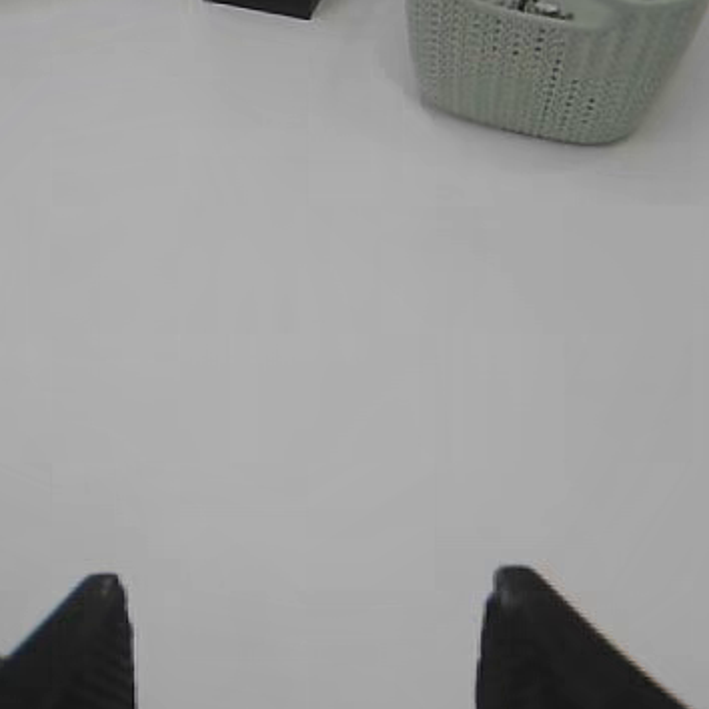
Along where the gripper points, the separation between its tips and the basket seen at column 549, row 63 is 16.0 in.
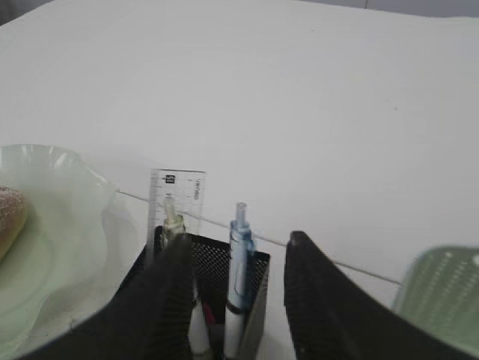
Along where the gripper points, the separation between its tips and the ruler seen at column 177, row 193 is 3.2 in.
